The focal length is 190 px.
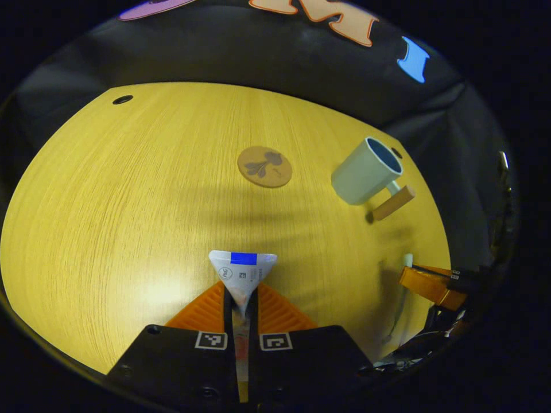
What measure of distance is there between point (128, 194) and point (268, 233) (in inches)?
6.92

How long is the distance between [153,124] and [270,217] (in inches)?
10.34

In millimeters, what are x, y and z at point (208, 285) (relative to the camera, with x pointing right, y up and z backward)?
(-62, -88, -154)

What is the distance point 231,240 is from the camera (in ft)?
0.614

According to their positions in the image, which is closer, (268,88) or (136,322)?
(136,322)

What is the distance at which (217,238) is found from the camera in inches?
7.18

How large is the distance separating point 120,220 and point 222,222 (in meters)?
0.120

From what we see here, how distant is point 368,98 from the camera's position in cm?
45.1

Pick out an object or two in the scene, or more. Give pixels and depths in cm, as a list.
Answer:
- coaster [264, 166]: 25.7 cm
- cup [366, 171]: 22.1 cm
- white toothpaste tube [243, 271]: 11.5 cm
- wooden desktop [118, 218]: 14.7 cm

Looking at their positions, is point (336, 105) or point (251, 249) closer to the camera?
point (251, 249)

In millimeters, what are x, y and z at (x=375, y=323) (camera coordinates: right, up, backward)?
(161, -191, -189)

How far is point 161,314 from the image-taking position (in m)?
0.120

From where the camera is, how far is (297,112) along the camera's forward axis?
15.93 inches

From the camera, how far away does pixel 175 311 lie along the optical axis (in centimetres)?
12.7

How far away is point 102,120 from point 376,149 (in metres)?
0.495

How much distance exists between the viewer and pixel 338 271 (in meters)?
0.215

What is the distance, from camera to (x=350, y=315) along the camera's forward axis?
0.186 m
